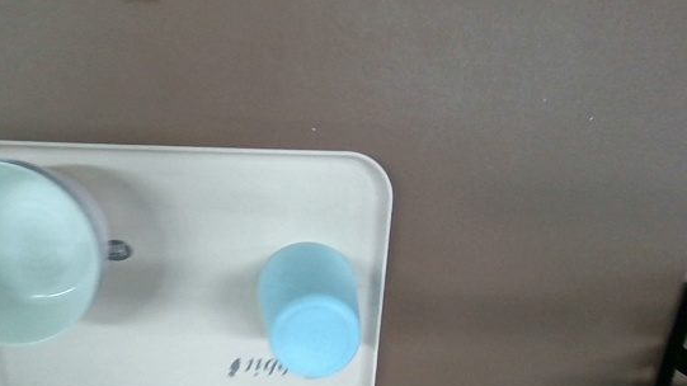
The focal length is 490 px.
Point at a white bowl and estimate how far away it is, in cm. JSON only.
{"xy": [3, 246], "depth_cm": 33.9}
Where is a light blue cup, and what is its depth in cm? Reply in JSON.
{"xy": [307, 285], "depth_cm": 30.1}
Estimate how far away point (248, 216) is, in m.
0.358
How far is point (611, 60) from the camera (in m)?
0.339
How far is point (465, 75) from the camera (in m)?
0.338
